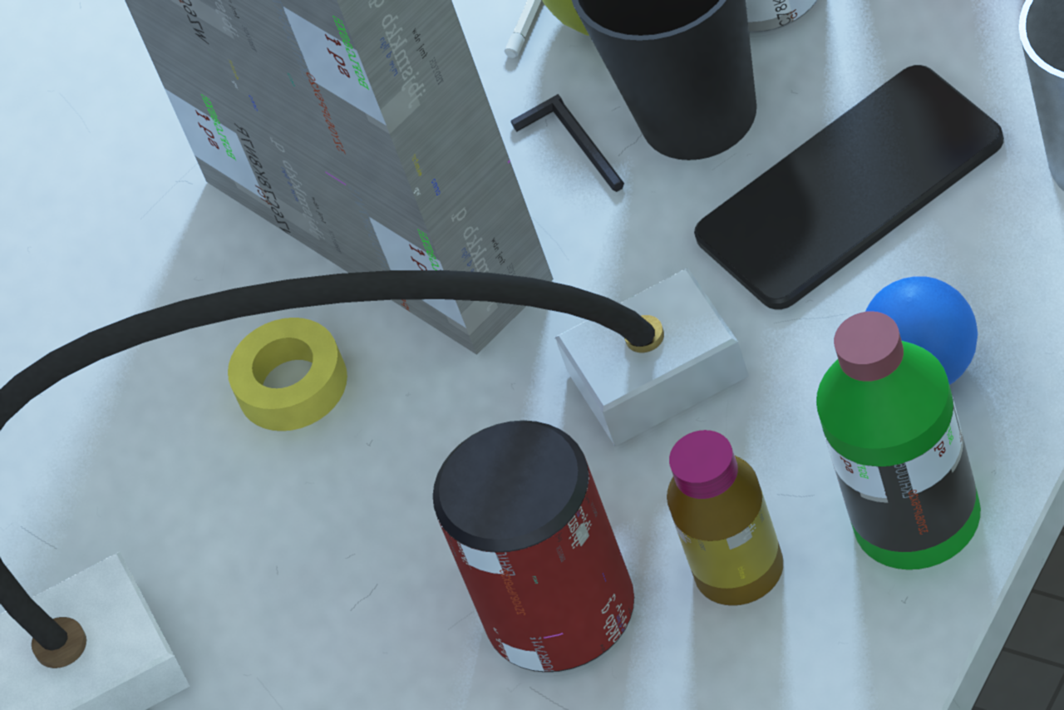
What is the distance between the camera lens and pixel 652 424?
7.252ft

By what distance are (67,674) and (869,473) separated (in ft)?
1.322

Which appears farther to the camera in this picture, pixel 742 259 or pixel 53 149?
pixel 53 149

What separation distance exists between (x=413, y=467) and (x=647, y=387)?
0.129m

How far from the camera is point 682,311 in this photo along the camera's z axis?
2.212 meters

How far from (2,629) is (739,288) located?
40.4 centimetres

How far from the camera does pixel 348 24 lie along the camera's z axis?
2071mm

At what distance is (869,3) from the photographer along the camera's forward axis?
2.349 m

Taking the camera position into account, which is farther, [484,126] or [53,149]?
[53,149]

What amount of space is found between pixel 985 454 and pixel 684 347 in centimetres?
15.7

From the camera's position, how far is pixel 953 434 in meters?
2.076

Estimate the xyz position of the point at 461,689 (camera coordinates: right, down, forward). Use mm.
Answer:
(-34, 160, 2145)

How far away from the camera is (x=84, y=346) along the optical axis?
2.042 meters

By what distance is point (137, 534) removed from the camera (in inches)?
88.48

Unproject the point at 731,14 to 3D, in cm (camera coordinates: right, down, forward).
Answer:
(9.9, -16.9, 223.6)

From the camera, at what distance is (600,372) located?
2.200 m

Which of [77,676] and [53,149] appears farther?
[53,149]
